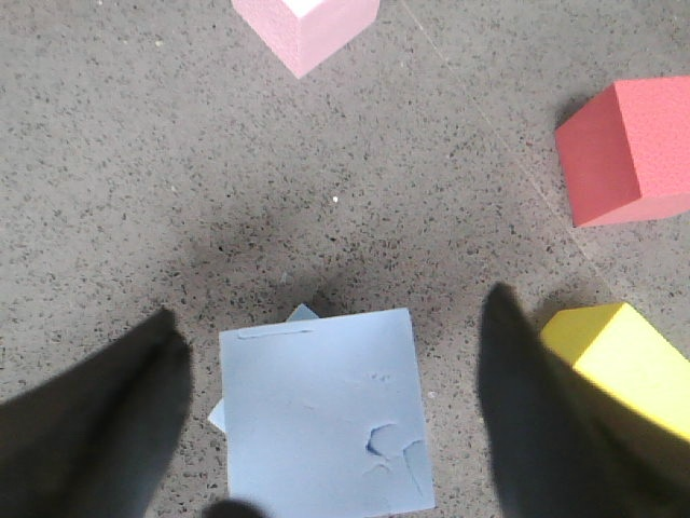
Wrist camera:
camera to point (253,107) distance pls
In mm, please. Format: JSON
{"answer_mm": 305}
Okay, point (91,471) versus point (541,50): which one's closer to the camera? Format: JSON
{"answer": "point (91,471)"}
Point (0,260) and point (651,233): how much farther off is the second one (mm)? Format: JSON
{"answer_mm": 43}
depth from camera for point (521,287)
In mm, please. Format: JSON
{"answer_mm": 299}
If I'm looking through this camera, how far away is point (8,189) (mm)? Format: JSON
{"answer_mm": 280}
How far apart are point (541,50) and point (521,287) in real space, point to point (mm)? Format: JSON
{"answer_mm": 152}
